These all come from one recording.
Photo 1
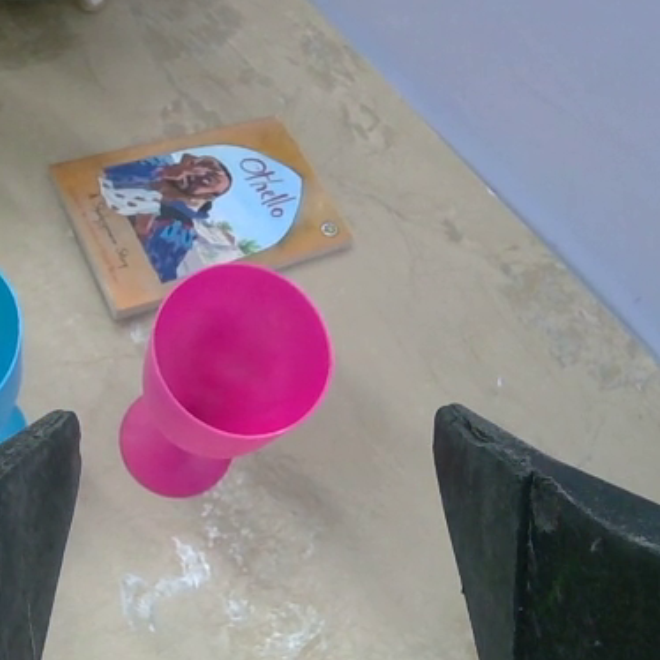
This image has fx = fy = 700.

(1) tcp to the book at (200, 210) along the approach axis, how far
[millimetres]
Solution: About 320 mm
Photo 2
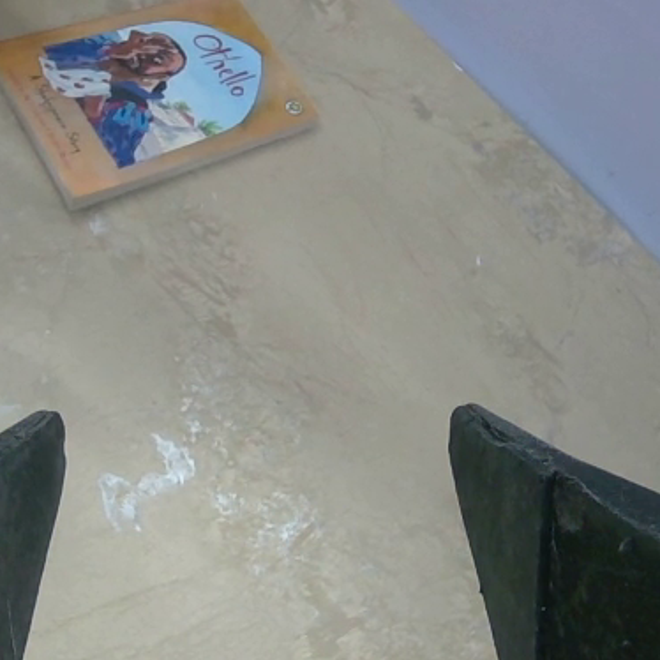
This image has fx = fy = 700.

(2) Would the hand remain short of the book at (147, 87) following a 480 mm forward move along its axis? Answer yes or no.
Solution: No
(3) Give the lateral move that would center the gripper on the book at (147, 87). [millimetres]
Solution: 72 mm to the left
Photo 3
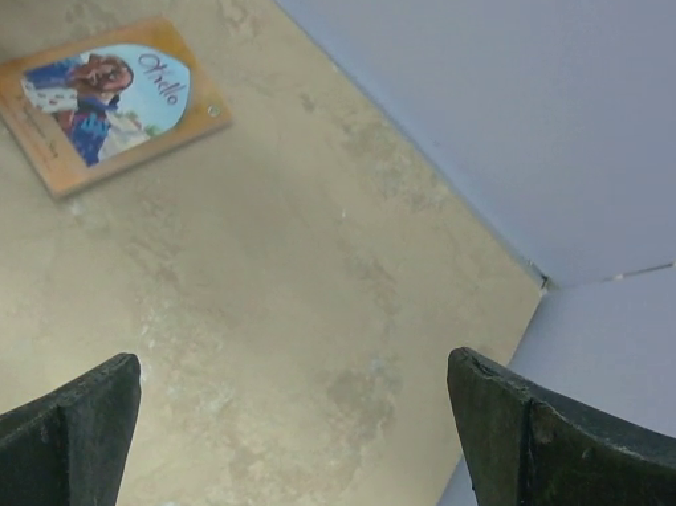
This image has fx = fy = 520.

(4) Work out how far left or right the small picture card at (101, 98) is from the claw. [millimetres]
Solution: 183 mm to the left
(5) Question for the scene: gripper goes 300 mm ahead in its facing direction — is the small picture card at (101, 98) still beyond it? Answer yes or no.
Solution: Yes
